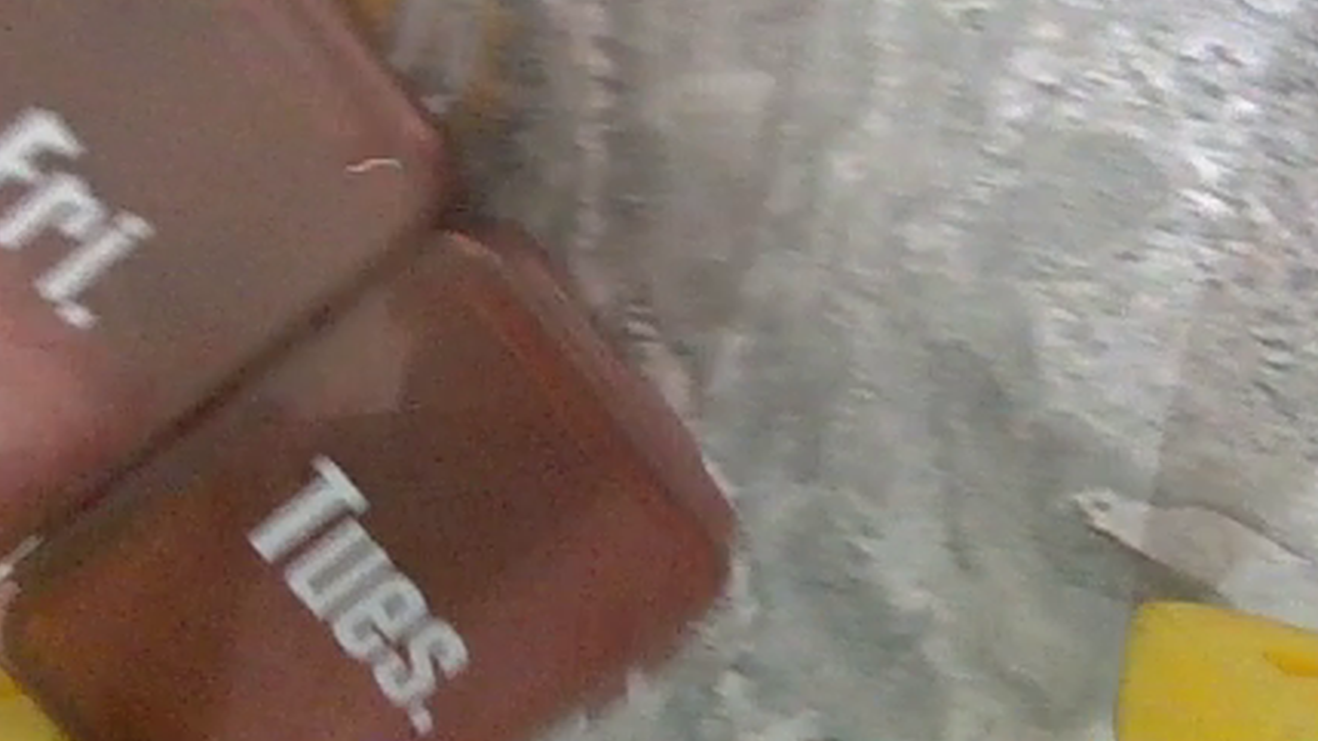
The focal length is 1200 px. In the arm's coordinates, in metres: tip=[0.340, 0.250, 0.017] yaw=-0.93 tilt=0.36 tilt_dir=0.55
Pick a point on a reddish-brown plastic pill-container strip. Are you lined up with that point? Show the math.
Reddish-brown plastic pill-container strip: at (424, 540)
Spot straight below the gripper: (669, 659)
Offset right in the image ~ -0.014 m
Offset up in the image ~ 0.019 m
Image right, in the arm's axes = (cos(yaw), sin(yaw)) = (cos(-0.93), sin(-0.93)) = (0.598, -0.802)
Image up, in the arm's axes = (-sin(yaw), cos(yaw)) = (0.802, 0.598)
Move = offset right * image right + offset up * image up = -0.014 * (0.598, -0.802) + 0.019 * (0.802, 0.598) = (0.007, 0.023) m
Target = tip + move = (0.340, 0.250) + (0.007, 0.023) = (0.347, 0.273) m
Distance to move = sqrt(0.007**2 + 0.023**2) = 0.024 m
Lined up (within 0.02 m)? 0.024 >= 0.02, so no
